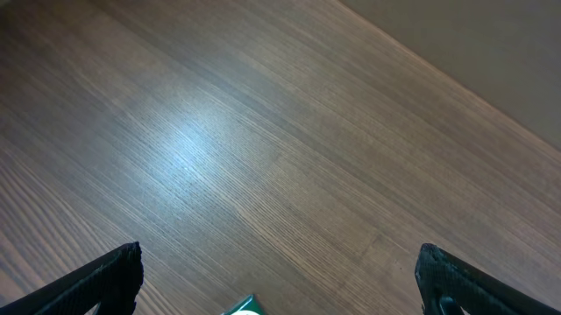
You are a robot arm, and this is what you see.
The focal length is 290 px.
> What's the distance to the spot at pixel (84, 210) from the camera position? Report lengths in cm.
34.8
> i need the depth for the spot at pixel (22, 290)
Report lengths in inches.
12.4
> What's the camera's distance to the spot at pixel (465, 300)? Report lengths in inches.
2.8
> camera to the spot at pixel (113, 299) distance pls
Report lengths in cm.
8.2
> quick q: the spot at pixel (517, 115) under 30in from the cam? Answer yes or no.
Yes.
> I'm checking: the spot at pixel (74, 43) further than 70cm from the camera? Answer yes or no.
No.
